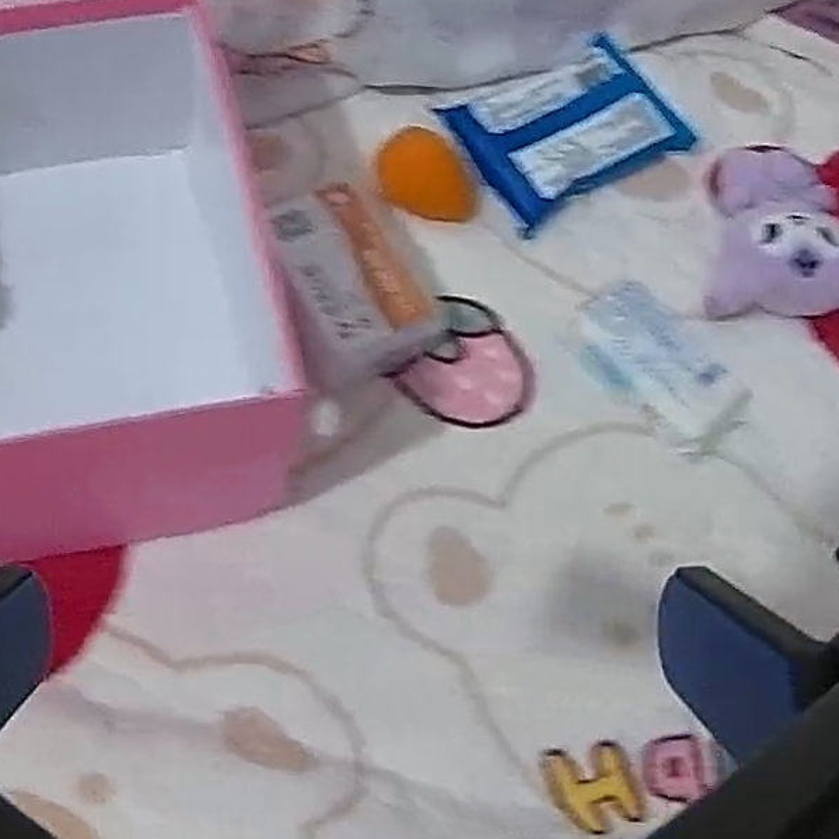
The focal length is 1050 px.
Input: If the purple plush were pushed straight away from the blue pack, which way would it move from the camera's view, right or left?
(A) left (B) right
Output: B
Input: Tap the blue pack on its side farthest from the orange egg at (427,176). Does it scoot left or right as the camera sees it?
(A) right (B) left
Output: B
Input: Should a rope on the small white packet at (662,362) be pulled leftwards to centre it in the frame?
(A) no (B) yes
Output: B
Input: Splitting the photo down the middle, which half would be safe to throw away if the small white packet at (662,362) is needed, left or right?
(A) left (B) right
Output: A
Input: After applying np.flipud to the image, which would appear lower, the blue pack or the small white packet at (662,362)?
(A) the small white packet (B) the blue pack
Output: B
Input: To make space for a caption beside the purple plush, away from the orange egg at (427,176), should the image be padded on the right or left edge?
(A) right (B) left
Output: A
